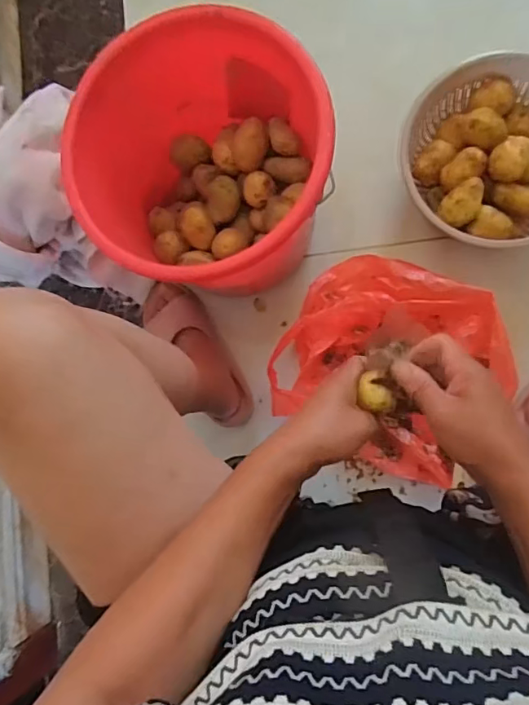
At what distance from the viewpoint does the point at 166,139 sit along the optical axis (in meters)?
0.69

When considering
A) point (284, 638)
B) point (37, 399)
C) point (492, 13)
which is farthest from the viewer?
point (492, 13)

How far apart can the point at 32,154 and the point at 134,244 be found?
0.17 m

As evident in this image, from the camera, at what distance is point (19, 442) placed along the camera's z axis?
0.33 metres

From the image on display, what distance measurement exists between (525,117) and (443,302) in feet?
0.92

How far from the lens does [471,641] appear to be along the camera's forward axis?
0.27 meters

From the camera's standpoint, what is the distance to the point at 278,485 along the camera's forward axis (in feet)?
1.27

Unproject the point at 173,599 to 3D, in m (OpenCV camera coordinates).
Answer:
(-0.060, 0.164, 0.335)

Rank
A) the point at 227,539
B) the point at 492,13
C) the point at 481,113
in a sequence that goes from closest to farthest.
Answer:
1. the point at 227,539
2. the point at 481,113
3. the point at 492,13

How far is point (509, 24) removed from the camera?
2.774ft

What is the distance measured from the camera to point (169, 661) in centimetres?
31.8

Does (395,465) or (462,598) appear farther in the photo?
(395,465)

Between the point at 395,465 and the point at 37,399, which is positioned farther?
the point at 395,465

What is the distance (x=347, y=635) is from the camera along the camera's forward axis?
28.4 centimetres

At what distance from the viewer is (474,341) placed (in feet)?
2.24

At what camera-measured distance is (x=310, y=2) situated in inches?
36.59

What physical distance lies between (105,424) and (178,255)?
1.322 feet

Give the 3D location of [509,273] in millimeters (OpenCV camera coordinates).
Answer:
(345, -110, 730)

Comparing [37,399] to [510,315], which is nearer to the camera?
[37,399]

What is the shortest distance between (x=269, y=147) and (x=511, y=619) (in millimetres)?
589

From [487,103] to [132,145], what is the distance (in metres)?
0.47

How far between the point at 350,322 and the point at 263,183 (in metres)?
0.21

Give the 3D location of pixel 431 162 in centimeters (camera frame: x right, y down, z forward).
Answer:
(22.4, -25.3, 70.7)
